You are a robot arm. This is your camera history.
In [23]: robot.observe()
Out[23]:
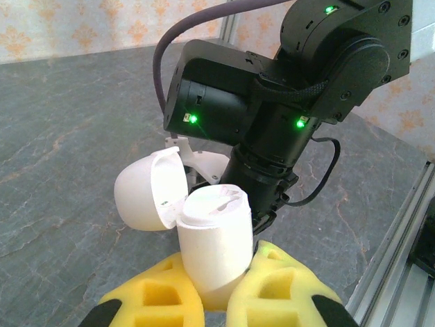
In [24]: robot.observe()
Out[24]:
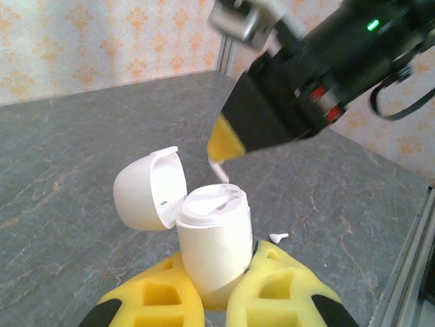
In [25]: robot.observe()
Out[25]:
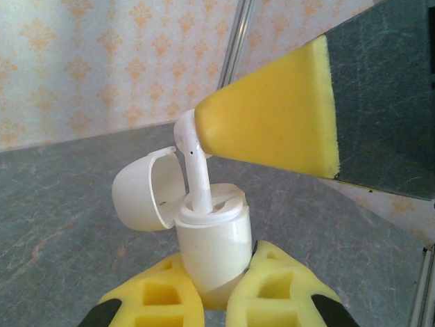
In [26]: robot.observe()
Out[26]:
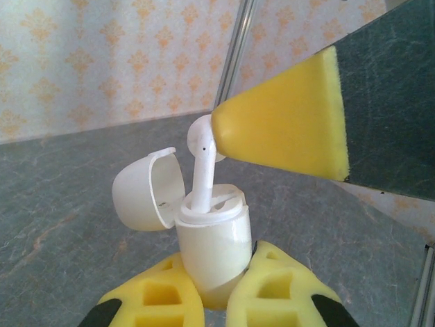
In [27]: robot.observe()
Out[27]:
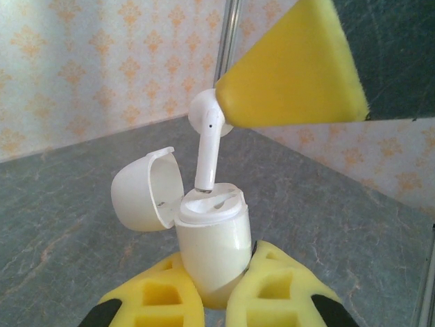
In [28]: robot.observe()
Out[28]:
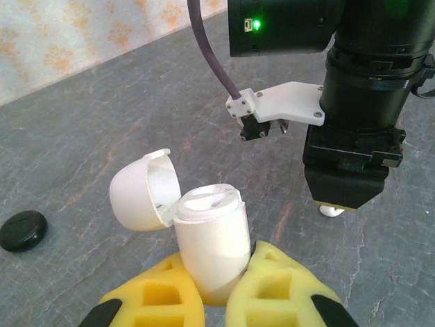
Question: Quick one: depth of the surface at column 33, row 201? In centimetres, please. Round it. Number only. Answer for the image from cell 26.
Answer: 43

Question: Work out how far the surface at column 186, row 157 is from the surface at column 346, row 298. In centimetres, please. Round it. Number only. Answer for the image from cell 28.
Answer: 25

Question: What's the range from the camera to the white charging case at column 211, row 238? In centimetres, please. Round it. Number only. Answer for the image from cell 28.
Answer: 7

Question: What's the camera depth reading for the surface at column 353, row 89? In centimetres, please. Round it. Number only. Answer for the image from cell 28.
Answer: 18

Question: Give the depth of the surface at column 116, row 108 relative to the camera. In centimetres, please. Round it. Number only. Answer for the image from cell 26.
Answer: 69

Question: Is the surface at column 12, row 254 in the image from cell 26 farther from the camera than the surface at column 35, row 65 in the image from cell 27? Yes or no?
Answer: no

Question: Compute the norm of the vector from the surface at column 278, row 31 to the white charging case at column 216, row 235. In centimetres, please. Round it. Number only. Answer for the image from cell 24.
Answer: 13

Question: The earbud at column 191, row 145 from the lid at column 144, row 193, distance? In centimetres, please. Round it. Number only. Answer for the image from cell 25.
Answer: 2

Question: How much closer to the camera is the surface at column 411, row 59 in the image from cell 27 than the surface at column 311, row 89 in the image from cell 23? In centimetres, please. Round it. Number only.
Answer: 11

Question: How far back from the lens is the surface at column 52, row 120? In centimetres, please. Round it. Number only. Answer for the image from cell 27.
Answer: 59

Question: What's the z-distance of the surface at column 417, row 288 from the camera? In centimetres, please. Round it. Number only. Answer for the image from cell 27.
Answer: 44

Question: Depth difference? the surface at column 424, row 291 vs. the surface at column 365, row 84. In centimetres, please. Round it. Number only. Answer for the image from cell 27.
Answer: 38

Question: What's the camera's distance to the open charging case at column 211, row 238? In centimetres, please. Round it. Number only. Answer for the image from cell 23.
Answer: 7

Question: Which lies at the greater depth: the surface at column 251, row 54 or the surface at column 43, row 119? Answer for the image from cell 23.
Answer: surface at column 43, row 119

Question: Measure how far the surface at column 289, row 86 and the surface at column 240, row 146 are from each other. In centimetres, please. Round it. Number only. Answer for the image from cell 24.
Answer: 5

